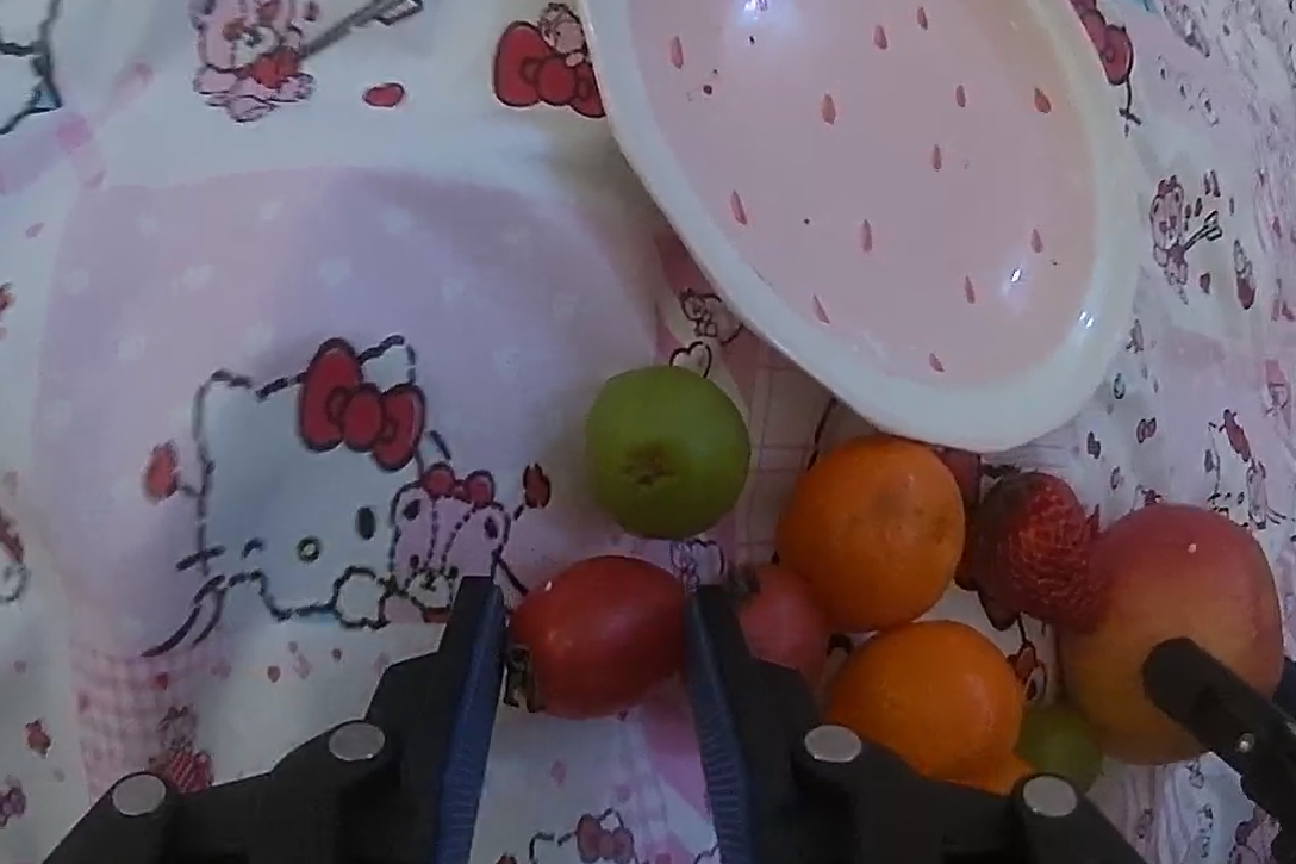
Question: To put the pink strawberry-print plate at 854,92 at the image centre by turning the camera, should the camera turn right or left?
Answer: right

Question: If the robot turned its wrist camera as little as possible so that the pink strawberry-print plate at 854,92 ended up dead centre, would it turn right or left?
Answer: right

